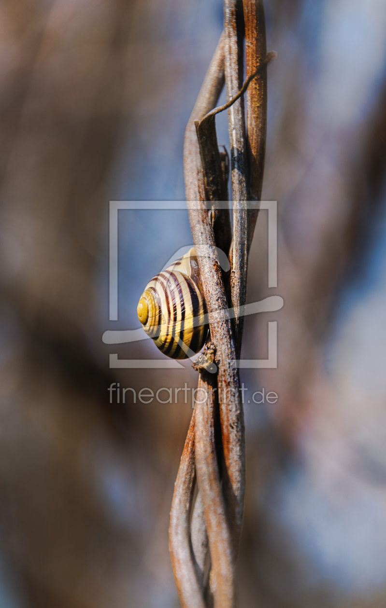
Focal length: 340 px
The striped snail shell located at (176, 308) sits 6.4 cm from the camera.
